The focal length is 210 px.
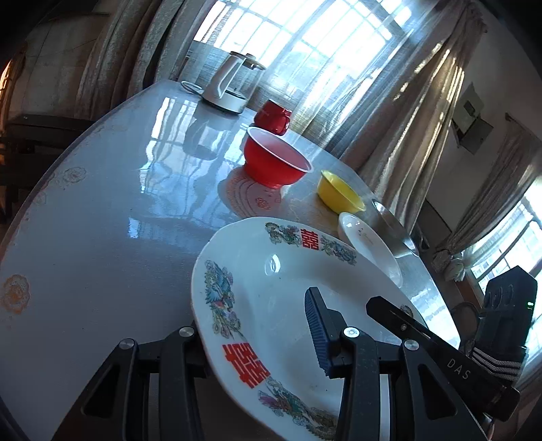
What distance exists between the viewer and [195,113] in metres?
0.373

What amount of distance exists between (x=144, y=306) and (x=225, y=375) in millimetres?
77

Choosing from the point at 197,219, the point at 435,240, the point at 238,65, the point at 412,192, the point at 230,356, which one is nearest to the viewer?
the point at 230,356

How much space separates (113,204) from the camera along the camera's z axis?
138 mm

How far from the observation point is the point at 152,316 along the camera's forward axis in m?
0.107

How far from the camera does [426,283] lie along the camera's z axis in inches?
19.70

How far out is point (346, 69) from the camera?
0.817 m

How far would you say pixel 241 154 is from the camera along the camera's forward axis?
0.338 metres

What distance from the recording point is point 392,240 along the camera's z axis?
38.2 centimetres

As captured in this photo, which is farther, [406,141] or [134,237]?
[406,141]

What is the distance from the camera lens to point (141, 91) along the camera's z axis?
0.326 m

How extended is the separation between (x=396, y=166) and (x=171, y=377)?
1.335 meters

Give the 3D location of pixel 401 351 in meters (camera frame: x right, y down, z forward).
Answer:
(0.055, 0.047, 0.064)

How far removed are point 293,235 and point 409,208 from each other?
64.97 inches

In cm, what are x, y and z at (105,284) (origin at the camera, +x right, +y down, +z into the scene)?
(-10.4, 3.0, 9.9)

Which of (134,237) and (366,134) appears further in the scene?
(366,134)

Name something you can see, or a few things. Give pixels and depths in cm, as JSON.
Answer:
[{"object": "counter", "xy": [102, 210], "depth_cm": 12.7}]

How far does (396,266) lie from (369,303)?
0.724ft
